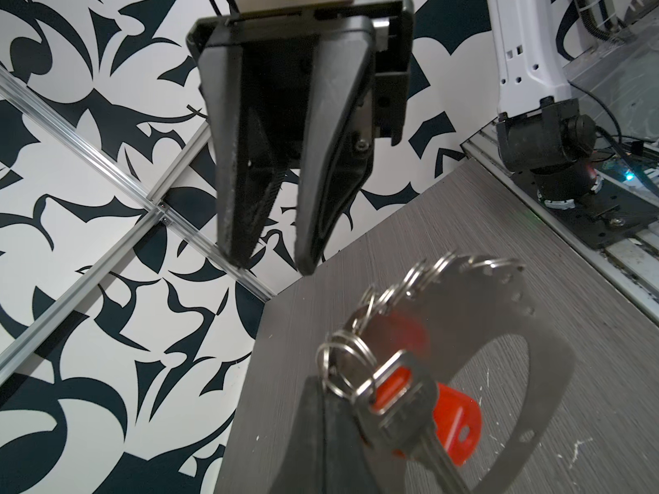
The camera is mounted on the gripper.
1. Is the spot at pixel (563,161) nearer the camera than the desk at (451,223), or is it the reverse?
The spot at pixel (563,161).
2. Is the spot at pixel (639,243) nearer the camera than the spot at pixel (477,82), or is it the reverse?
The spot at pixel (639,243).
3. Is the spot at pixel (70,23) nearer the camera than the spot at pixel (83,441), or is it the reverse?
The spot at pixel (83,441).
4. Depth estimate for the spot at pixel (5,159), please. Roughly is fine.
Roughly 56 centimetres.
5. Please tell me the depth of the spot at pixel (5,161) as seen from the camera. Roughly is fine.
Roughly 55 centimetres.
